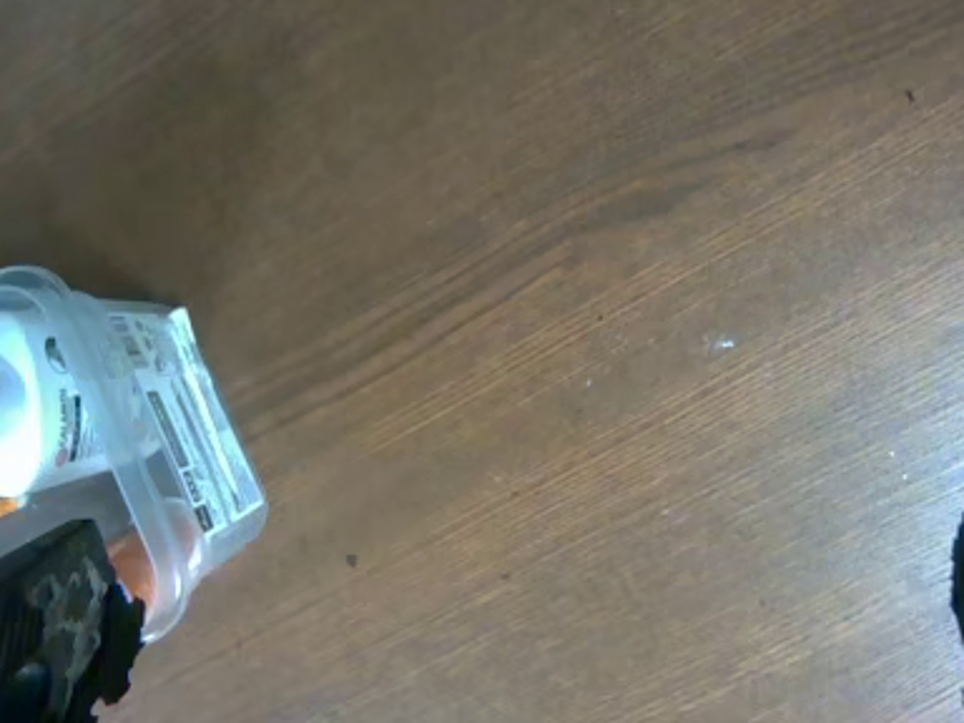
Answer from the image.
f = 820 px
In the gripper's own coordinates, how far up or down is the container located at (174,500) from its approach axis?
It's 118 mm down in the gripper's frame.
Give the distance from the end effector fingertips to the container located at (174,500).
Around 221 mm, I'd say.
